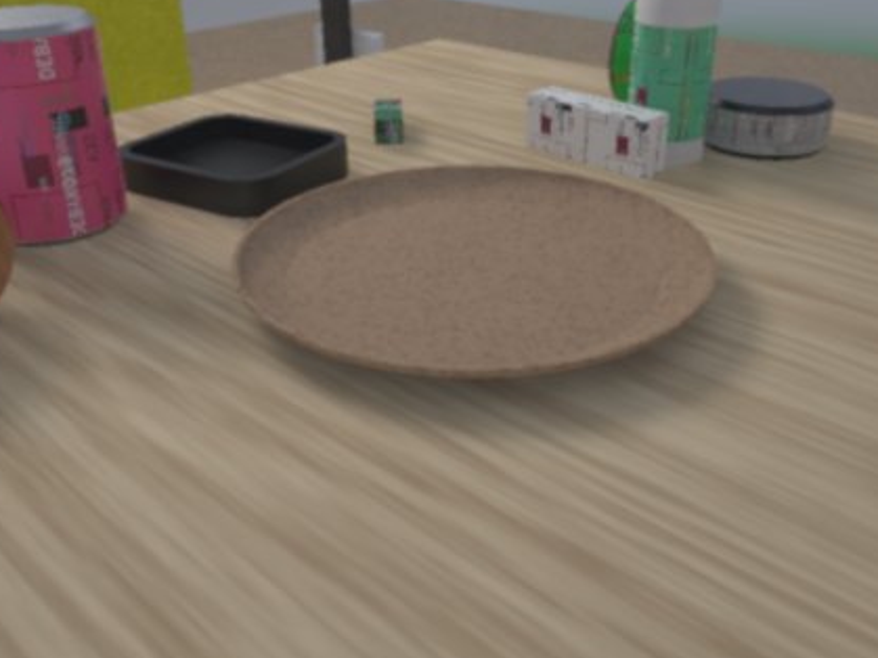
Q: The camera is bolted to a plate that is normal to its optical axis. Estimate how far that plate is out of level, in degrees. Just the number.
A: 60
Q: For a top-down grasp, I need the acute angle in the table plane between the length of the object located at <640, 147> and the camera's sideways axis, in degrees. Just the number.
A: 47
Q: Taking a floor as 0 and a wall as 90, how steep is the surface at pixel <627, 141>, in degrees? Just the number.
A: 90
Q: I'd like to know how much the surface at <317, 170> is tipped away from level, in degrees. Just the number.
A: 89
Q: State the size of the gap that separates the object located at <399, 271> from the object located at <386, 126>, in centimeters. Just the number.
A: 10
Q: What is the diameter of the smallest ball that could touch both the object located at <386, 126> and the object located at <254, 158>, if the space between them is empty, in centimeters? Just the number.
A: 4
